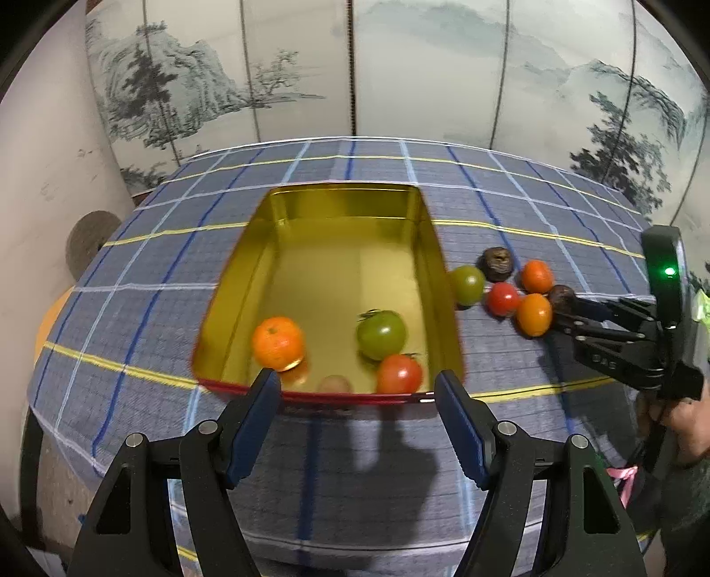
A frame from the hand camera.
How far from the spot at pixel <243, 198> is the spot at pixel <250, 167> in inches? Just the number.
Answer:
5.3
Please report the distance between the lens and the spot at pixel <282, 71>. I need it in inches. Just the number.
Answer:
28.3
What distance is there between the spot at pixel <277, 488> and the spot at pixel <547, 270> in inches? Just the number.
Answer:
12.1
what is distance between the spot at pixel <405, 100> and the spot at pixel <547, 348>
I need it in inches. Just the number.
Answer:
33.9
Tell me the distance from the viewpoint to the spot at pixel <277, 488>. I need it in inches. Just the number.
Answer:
5.7
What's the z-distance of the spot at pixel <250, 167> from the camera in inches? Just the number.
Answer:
18.1
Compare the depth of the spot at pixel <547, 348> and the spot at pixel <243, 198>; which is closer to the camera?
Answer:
spot at pixel <547, 348>
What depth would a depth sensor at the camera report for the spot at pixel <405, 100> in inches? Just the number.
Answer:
27.8
